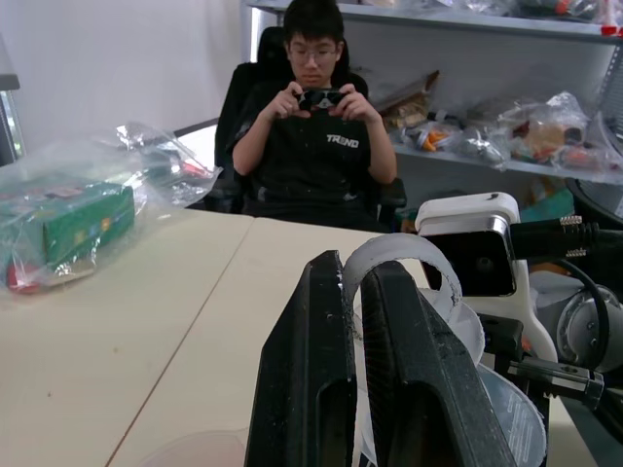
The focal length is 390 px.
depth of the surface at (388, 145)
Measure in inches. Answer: 41 in.
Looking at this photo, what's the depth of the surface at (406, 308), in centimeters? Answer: 7 cm.
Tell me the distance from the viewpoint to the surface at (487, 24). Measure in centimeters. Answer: 119 cm.
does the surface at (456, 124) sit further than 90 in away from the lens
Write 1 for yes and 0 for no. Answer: 0
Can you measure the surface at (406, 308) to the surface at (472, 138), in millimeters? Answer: 1512 mm.
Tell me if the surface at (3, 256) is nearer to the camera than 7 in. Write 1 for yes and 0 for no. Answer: 0
